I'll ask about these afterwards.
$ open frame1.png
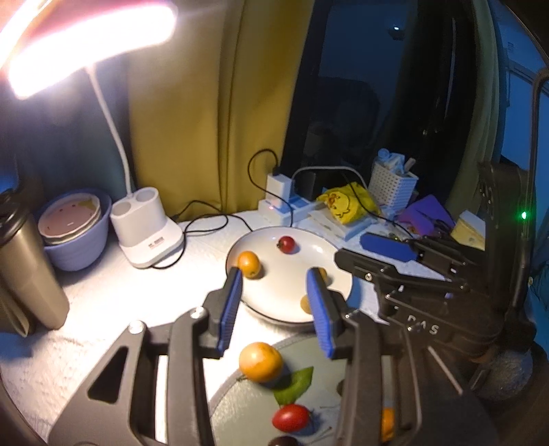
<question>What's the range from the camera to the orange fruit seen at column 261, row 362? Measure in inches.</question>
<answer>6.2</answer>
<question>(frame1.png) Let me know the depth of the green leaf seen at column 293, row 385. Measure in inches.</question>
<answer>6.6</answer>
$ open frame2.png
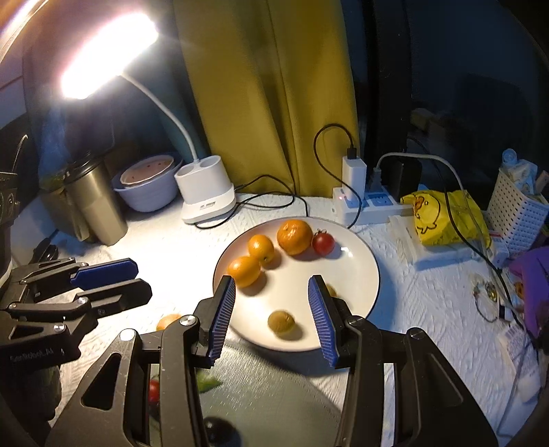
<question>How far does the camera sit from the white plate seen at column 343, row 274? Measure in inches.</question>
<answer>9.1</answer>
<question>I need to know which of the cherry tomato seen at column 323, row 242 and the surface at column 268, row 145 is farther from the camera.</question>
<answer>surface at column 268, row 145</answer>
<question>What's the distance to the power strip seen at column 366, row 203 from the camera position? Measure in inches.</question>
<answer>11.8</answer>
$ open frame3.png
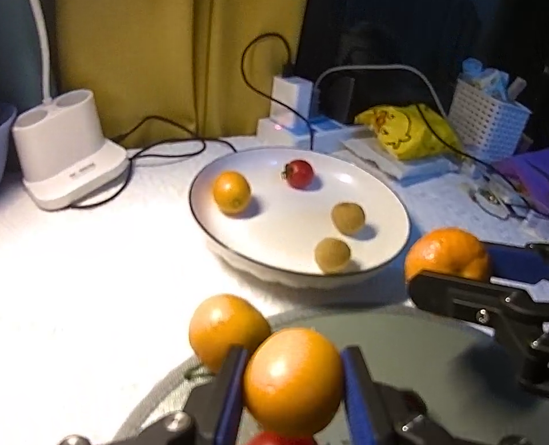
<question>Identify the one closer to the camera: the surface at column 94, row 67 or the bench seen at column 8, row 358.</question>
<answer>bench seen at column 8, row 358</answer>
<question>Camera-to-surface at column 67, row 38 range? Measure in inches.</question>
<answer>10.8</answer>
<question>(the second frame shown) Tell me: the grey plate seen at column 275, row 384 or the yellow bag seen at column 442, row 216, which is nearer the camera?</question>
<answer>grey plate</answer>
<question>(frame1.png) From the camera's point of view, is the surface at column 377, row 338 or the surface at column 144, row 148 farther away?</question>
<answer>surface at column 144, row 148</answer>
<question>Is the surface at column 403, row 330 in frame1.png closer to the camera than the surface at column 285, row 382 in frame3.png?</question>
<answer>yes</answer>
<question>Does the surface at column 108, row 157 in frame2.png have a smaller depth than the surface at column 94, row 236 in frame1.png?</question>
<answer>no</answer>
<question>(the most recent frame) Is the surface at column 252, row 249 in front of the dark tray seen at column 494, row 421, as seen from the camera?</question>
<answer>no</answer>
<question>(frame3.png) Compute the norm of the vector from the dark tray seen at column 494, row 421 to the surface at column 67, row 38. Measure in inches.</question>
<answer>19.0</answer>
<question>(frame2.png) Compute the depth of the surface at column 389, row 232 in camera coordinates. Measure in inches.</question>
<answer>11.0</answer>
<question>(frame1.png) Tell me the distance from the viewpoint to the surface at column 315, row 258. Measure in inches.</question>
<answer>13.1</answer>
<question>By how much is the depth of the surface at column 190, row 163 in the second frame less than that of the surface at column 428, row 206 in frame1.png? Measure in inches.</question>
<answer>3.7</answer>
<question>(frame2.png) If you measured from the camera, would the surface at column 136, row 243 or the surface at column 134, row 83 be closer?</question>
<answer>surface at column 134, row 83</answer>
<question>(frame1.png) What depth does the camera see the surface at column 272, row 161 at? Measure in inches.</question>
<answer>15.2</answer>
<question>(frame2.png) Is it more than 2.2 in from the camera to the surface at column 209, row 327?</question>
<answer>yes</answer>
